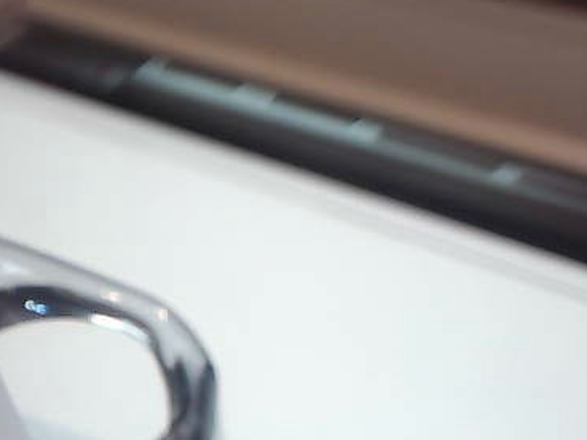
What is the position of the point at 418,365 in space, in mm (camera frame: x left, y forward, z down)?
(-41, 235, 48)

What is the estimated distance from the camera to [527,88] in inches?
13.25

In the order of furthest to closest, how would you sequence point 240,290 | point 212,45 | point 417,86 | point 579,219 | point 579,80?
point 212,45 → point 417,86 → point 579,80 → point 579,219 → point 240,290

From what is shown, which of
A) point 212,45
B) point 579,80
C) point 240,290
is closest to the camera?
point 240,290

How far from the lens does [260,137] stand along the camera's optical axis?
1.098 ft

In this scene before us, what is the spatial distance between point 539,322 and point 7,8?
1.135 feet

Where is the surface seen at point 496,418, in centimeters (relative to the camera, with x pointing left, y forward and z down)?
(-6.2, 22.0, 6.1)

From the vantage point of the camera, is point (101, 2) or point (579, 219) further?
point (101, 2)

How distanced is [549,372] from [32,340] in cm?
17.0

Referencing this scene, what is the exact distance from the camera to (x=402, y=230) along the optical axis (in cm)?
28.6

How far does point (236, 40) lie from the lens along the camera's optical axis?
0.396 meters

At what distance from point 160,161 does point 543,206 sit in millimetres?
163

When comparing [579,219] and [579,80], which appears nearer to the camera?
[579,219]

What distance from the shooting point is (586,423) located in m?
0.219

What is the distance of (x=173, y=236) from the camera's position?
0.280 m

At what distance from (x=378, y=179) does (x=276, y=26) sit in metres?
0.115

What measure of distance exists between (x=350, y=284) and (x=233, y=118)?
12.0 cm

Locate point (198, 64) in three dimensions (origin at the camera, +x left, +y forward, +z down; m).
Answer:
(0.050, 0.385, -0.081)

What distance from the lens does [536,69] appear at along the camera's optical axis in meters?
0.330

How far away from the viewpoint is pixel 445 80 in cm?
35.2

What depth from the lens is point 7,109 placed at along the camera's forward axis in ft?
1.138

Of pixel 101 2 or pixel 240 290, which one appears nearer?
pixel 240 290

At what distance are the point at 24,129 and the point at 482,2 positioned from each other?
0.213 m
